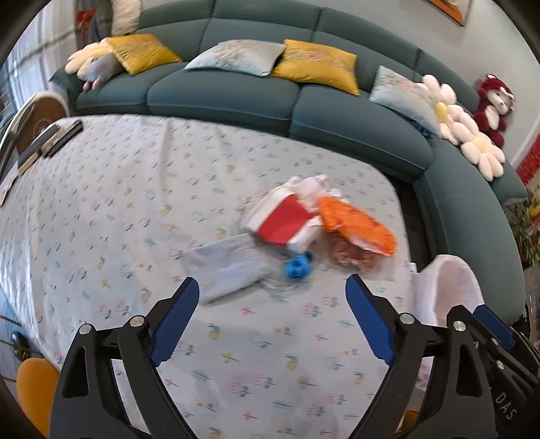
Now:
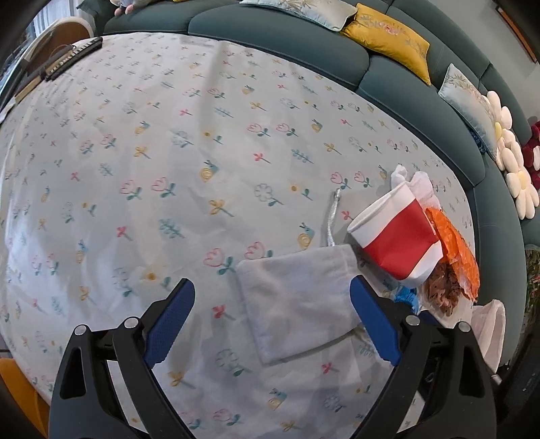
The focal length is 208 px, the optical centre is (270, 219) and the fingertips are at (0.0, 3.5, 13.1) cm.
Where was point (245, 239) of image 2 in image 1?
[188, 240]
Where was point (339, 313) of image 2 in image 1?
[245, 271]
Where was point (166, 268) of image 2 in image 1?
[149, 261]
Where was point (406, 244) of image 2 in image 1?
[286, 224]
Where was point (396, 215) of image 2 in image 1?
[274, 208]
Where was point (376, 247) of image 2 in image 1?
[263, 230]
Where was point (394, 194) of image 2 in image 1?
[271, 195]
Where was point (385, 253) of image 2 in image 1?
[271, 233]
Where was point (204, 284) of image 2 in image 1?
[168, 265]
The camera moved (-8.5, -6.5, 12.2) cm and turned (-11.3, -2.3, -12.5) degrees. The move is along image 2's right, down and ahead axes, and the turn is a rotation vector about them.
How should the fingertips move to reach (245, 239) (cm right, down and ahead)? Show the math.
Match in image 1: (188, 240)
Lens distortion: small
Without the rotation = (188, 240) rotated by (11.3, 2.3, 12.5) degrees = (199, 182)
Parallax in y = 182 - 239 = -57 px
Pixels from centre = 182 - 219 = -37 px
Depth = (focal length × move down - pixels from centre × move ahead) / parallax = (208 × (-6.5) - (-37) × 12.2) / (-57) = (-1352 - (-451.4)) / (-57) = -900.6 / (-57) = 15.8 cm
Right of the camera = (x - centre x) × depth / focal length = (245 - 270) × 15.8 / 208 = -1.9 cm
Down from the camera = (y - centre y) × depth / focal length = (239 - 219) × 15.8 / 208 = 1.5 cm
Offset = (right, down, depth) - fingertips = (-1.9, 1.5, 15.8) - (0.0, 3.5, 13.1) = (-1.9, -2.0, 2.7) cm
If I closed now, would that point be between the fingertips? no
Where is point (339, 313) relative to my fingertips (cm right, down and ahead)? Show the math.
Match in image 1: (245, 271)
Lens distortion: too large to triangulate
Depth ≈ 14.8 cm
Right of the camera ≈ 5.5 cm
Down from the camera ≈ 7.6 cm
Offset = (right, down, depth) - fingertips = (5.5, 7.6, 14.8) - (0.0, 3.5, 13.1) = (5.5, 4.1, 1.7) cm
If I closed now, would that point be between the fingertips? no
